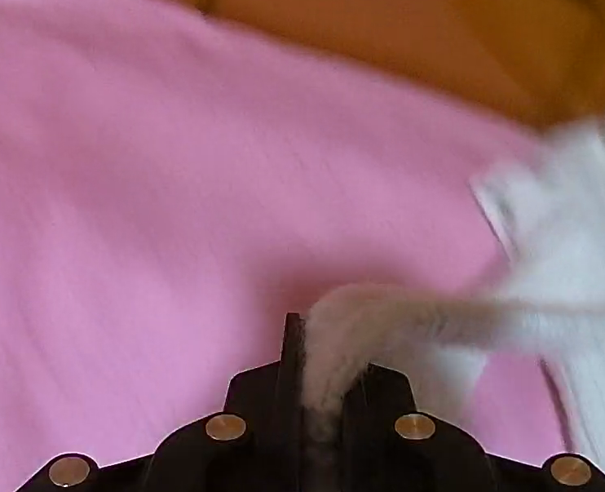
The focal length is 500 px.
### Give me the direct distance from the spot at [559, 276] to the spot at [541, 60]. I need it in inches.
approx. 10.7 in

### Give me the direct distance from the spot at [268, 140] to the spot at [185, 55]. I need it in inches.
approx. 4.9 in

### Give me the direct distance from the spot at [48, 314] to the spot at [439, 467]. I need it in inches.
approx. 7.5 in

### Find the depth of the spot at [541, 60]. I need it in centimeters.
approx. 41.9 cm

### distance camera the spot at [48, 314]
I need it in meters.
approx. 0.206 m

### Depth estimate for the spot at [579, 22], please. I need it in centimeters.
approx. 38.4 cm

